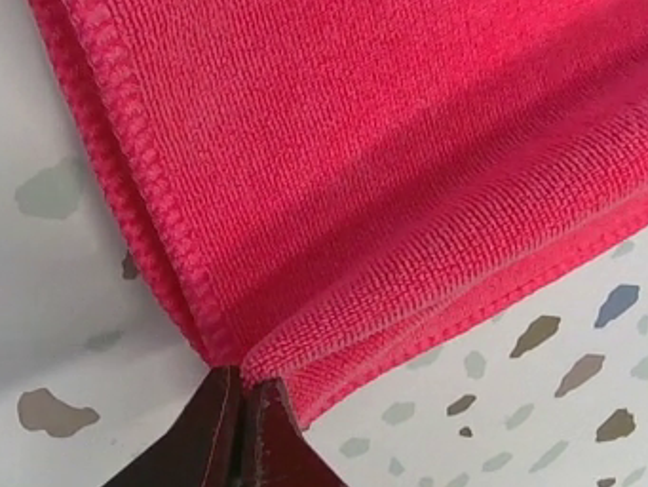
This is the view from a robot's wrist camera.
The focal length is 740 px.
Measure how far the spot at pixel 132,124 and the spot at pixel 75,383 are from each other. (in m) Looks like 0.066 metres.
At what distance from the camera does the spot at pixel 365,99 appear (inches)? 6.4 inches, roughly.
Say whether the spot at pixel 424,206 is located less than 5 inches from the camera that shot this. No.
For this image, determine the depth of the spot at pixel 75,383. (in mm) Looks like 169 millimetres.
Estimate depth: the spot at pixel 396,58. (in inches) Maybe 6.3 inches.
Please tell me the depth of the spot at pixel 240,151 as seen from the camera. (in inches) The camera is 6.0 inches from the spot at pixel 240,151.
